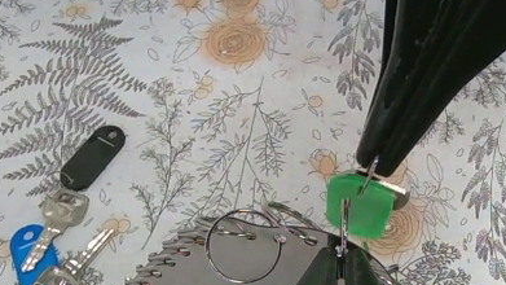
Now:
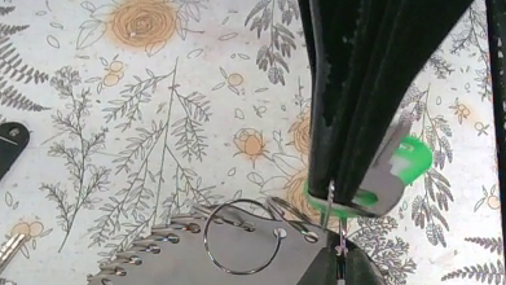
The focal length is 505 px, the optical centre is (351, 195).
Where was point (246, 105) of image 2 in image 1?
[324, 127]
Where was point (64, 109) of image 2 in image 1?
[157, 117]
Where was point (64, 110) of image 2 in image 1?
[157, 118]
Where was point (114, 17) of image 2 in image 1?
[209, 35]
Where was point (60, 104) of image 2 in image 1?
[154, 112]
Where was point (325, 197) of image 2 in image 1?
moved
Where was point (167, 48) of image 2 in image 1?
[254, 67]
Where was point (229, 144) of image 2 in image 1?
[305, 162]
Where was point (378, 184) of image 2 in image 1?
moved
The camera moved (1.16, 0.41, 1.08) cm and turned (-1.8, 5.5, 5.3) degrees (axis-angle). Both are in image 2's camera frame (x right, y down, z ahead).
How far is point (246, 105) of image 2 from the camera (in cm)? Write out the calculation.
In image 1: (324, 127)
Lens distortion: small
Without the rotation = (324, 127) rotated by (1.8, -5.5, -5.3) degrees = (268, 115)
Disparity in x = 268 - 246 = 22 px
Pixels from centre = 268 - 351 = -83 px
Depth = (focal length * move right - pixels from centre * move ahead) / disparity = (505 * 1.16 - (-83) * 1.08) / 22 = (585.8 - (-89.64)) / 22 = 675.44 / 22 = 30.7 cm
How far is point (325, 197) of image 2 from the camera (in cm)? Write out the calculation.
In image 1: it moved, so can't triangulate
Depth: about 12.5 cm
